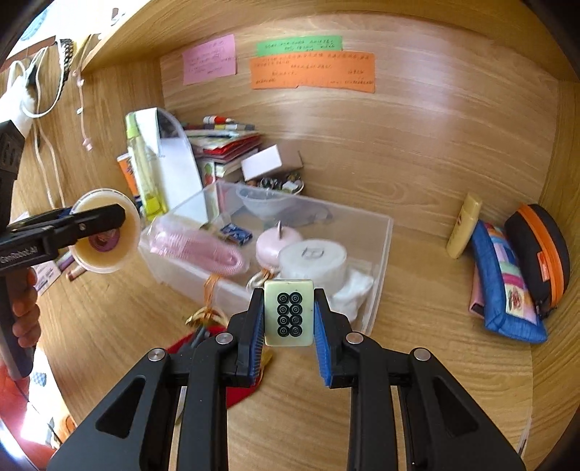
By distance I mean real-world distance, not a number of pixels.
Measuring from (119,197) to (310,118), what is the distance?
0.972 ft

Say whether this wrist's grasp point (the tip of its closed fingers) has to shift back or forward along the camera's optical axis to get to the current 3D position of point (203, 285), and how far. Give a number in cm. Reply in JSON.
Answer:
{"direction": "forward", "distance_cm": 5.4}

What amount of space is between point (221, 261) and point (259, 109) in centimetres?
27.8

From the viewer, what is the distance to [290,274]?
0.636 ft

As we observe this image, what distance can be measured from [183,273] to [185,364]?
14.5 centimetres

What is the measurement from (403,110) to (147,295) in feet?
1.414

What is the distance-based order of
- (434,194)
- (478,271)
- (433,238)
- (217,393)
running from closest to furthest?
(217,393) < (478,271) < (434,194) < (433,238)

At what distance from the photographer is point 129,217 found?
0.144 m

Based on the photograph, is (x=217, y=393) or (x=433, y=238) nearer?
(x=217, y=393)

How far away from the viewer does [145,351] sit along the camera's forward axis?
0.186 metres

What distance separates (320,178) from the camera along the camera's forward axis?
1.212ft

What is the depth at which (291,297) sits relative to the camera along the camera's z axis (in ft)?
0.346

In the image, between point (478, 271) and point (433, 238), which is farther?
point (433, 238)

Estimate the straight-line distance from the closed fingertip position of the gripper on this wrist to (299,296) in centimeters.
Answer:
2.6

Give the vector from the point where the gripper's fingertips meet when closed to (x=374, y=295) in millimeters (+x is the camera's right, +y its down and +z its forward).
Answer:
(65, 5, 28)

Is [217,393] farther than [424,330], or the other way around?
[424,330]

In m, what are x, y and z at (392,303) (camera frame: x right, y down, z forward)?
(0.122, 0.071, 0.232)

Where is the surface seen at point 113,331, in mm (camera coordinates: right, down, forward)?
(-214, 111, 200)

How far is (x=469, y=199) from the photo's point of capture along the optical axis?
0.229 metres

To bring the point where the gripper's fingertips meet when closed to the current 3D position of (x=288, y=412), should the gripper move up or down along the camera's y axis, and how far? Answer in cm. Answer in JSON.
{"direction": "down", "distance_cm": 10.7}

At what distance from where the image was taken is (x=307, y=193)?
396 millimetres

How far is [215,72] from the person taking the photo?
0.323 m

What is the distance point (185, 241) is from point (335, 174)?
0.863 feet

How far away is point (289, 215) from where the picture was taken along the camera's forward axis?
0.306m

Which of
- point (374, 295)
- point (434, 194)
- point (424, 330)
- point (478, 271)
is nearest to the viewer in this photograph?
point (374, 295)

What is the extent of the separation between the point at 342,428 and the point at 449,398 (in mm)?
138

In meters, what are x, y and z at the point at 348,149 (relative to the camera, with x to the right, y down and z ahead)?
(0.097, -0.144, 0.320)
